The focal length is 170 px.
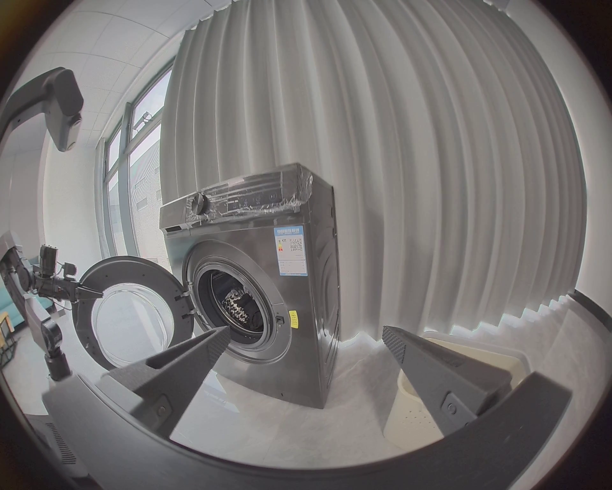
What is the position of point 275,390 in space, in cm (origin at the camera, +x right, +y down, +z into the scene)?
(-11.9, 58.1, 51.7)

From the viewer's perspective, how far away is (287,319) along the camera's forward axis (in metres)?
0.409

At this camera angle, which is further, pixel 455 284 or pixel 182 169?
pixel 182 169

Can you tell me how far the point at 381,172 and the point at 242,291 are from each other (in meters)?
0.844

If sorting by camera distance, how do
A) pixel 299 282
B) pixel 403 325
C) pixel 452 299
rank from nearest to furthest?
1. pixel 299 282
2. pixel 452 299
3. pixel 403 325

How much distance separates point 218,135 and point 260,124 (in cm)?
25.9

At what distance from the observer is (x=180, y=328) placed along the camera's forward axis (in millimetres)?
479

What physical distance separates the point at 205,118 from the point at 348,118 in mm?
879

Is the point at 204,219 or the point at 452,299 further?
the point at 452,299

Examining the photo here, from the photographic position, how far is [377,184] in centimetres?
65.7

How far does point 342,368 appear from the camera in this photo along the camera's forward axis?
676 millimetres

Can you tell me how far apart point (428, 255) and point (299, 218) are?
0.663 meters

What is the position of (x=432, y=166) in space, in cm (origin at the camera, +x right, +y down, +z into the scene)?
(53.1, -32.9, 55.2)

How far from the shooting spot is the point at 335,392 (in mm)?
553

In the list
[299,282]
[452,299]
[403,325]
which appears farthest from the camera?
[403,325]

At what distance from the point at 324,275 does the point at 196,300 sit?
484mm

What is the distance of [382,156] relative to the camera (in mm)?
600

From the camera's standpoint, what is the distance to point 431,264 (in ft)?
2.124

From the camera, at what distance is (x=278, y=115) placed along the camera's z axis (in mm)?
725

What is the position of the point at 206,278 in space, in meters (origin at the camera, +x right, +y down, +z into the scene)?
(-0.363, 0.125, 0.540)

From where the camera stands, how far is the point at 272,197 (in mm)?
333

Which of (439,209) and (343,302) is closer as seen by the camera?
(439,209)

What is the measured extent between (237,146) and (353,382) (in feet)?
4.352
